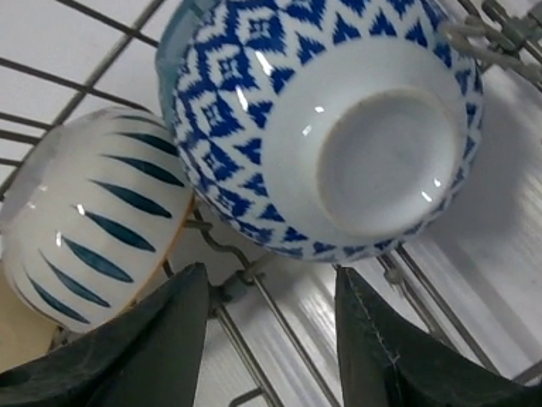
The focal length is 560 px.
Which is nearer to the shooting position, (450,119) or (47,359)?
(47,359)

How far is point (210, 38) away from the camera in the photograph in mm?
176

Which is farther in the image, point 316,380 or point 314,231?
point 316,380

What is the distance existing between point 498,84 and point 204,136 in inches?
5.89

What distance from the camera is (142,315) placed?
10.4cm

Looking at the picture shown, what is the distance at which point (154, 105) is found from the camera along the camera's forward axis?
36.2 centimetres

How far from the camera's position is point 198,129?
178 millimetres

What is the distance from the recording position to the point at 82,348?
8.9 cm

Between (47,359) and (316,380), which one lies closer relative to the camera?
(47,359)

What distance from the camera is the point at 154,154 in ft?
0.789

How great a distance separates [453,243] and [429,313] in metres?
0.034

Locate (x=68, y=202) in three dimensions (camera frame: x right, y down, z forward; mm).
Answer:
(-83, 0, 231)

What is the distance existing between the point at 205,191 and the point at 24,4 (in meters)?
0.339

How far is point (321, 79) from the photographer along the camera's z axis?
15.6 cm

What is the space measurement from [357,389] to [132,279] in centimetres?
15.4

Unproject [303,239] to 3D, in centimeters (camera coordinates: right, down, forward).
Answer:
(1.1, 1.2, 18.3)

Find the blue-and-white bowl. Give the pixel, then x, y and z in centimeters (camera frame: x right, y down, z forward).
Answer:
(313,84), at (1.2, -3.4, 15.7)

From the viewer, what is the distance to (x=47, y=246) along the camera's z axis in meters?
0.233
